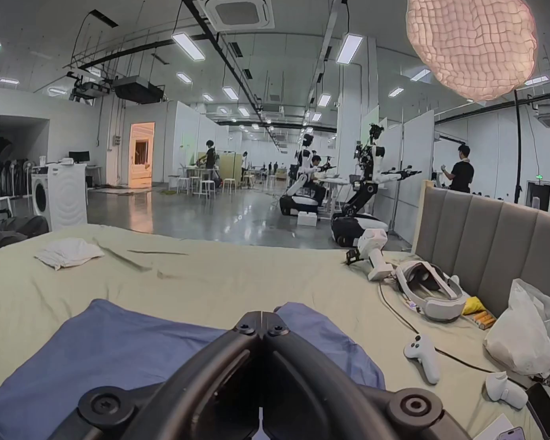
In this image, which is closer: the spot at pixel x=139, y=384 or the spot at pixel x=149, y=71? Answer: the spot at pixel x=139, y=384
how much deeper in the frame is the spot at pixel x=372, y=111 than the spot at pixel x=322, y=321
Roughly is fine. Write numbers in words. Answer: ten feet
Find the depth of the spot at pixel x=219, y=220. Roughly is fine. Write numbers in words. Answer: eleven feet
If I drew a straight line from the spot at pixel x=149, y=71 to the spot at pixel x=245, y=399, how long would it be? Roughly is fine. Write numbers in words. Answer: twenty-six feet
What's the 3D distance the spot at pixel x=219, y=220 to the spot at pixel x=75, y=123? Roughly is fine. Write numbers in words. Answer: twenty feet
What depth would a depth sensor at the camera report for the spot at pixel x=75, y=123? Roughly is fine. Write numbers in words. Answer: fifteen feet
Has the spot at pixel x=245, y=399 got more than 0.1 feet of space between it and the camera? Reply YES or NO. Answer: YES
